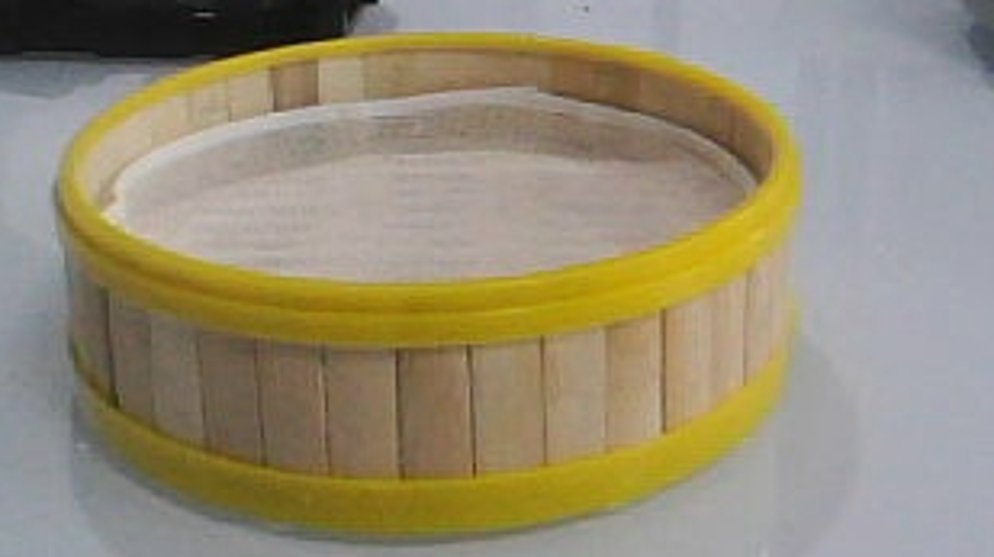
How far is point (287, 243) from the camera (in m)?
0.50
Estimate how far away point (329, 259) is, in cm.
48.7
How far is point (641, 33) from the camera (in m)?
0.83
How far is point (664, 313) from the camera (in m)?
0.40
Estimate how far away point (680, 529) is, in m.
0.41
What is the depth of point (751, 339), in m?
0.43
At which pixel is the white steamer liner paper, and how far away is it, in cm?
(419, 185), 54.6 cm
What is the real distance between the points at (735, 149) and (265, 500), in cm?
20.0
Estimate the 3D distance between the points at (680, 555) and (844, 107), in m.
0.36
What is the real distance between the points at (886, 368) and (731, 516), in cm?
9.6
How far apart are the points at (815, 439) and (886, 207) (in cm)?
17.6
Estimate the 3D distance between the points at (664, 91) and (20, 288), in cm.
23.1
